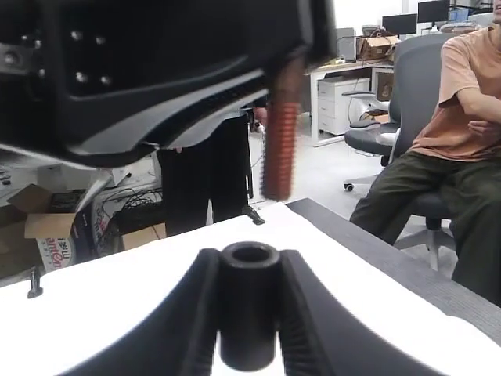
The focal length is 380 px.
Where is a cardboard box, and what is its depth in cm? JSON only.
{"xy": [371, 48], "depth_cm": 331.9}
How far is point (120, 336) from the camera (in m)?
0.51
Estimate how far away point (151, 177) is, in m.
2.96
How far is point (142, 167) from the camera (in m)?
3.24
